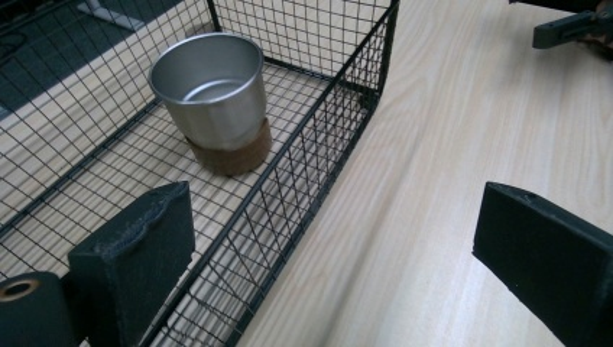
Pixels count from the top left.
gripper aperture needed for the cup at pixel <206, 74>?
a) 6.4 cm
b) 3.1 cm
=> a
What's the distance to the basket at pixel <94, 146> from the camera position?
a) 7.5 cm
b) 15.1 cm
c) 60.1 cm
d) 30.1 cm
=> d
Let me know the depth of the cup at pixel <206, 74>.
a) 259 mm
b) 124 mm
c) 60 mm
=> a
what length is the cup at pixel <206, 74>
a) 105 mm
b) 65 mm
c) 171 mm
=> a
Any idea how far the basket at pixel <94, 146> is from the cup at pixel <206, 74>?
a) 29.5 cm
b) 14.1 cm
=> b
